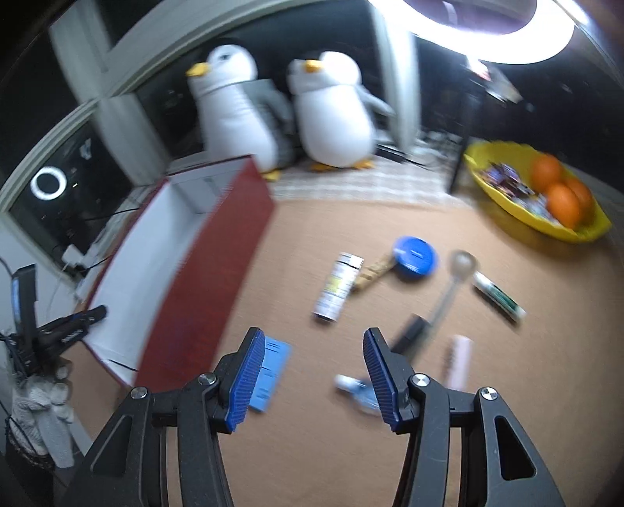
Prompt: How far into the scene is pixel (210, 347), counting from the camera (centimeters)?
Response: Its depth is about 24.1 centimeters.

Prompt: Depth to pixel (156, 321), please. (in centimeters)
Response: The camera is 17.3 centimeters from pixel (156, 321).

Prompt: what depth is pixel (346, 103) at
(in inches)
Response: The depth is 11.4 inches.

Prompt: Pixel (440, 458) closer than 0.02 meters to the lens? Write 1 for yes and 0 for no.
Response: 0

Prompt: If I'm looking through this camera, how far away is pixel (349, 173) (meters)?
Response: It's about 0.382 meters away.

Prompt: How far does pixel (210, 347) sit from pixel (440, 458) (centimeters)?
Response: approx 25.0 centimeters

